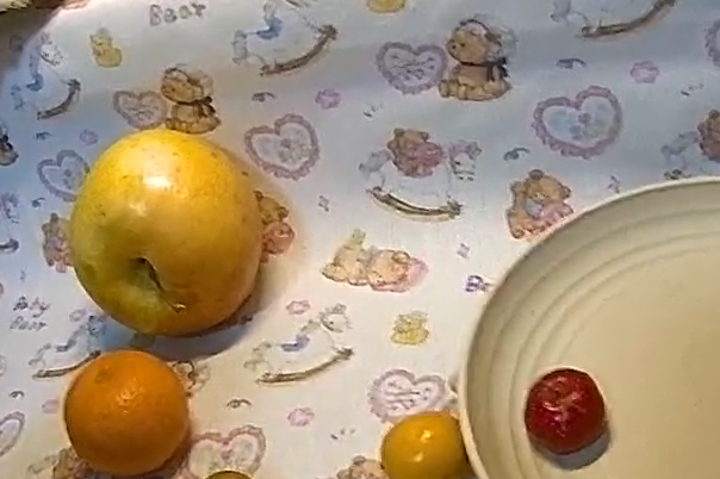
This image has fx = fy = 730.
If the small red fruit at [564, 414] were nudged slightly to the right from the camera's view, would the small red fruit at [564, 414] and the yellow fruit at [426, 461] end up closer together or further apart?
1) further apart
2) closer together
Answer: 1)
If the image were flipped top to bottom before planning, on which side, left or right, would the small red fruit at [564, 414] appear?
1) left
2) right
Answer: 2)
